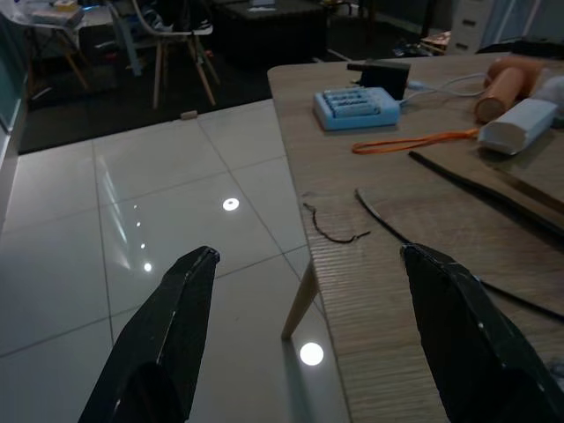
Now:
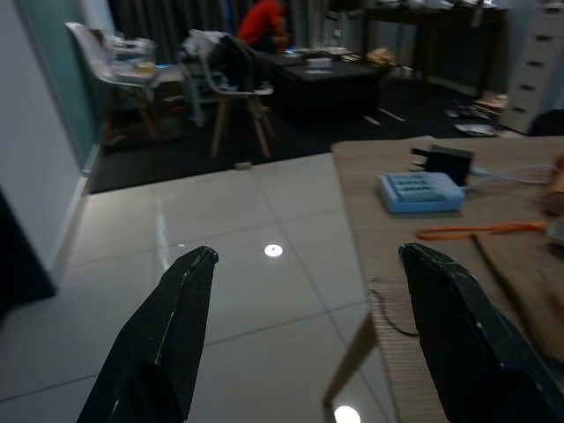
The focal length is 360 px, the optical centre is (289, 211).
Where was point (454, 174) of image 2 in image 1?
[390, 88]
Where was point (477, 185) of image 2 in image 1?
[413, 99]
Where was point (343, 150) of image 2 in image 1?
[278, 73]
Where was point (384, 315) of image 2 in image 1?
[315, 225]
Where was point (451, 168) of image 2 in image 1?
[388, 83]
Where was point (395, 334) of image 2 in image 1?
[325, 243]
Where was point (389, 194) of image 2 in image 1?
[323, 110]
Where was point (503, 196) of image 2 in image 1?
[439, 110]
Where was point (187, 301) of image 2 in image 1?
on the gripper
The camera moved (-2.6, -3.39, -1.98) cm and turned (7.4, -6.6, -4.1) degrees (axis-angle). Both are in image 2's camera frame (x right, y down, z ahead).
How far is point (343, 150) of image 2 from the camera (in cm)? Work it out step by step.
Same point in image 1: (278, 73)
Lens distortion: small
With the camera's turn undone = (278, 73) rotated by (-7.4, 6.6, 4.1) degrees = (327, 125)
Shift in y = 125 - 150 = -25 px
Pixels from centre = 125 - 211 = -86 px
Depth = (focal length * move down - pixels from centre * move ahead) / shift = (360 * (-3.39) - (-86) * (-1.98)) / (-25) = (-1220.4 - 170.28) / (-25) = -1390.68 / (-25) = 55.6 cm
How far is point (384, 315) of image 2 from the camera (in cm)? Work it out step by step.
Same point in image 1: (315, 225)
Lens distortion: small
With the camera's turn undone = (315, 225) rotated by (-7.4, 6.6, 4.1) degrees = (355, 276)
Shift in y = 276 - 315 = -39 px
Pixels from centre = 276 - 211 = 65 px
Depth = (focal length * move down - pixels from centre * move ahead) / shift = (360 * (-3.39) - 65 * (-1.98)) / (-39) = (-1220.4 - (-128.7)) / (-39) = -1091.7 / (-39) = 28.0 cm
